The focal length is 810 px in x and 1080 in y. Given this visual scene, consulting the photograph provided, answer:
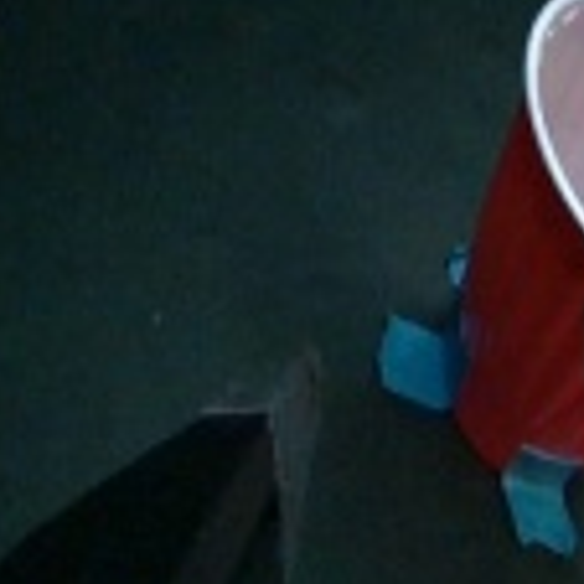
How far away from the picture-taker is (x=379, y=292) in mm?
305

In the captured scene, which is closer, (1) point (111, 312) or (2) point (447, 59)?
(1) point (111, 312)

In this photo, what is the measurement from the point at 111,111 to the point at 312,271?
8.8 cm

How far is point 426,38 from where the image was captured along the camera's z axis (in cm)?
37.2

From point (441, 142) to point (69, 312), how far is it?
0.159 meters

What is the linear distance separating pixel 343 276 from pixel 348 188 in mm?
33

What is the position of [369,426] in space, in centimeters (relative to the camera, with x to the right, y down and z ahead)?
(2.7, 3.4, 27.9)

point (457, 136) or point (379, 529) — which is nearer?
point (379, 529)

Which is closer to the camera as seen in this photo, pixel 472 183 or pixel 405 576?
pixel 405 576

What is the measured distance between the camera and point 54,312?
0.278m

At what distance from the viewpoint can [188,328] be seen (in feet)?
0.932

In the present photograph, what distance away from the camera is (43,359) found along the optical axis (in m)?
0.271

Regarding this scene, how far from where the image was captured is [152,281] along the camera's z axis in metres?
0.289

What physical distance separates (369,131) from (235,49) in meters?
0.061

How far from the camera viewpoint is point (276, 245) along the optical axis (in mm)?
305

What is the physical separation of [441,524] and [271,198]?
112mm

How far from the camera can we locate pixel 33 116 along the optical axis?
0.309 meters

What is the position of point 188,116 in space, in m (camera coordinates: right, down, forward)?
(-0.039, -0.051, 0.324)

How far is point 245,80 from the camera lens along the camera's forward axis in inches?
13.27

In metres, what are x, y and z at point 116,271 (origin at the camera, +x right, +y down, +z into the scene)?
(-0.058, -0.006, 0.288)

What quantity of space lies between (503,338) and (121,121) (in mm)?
160
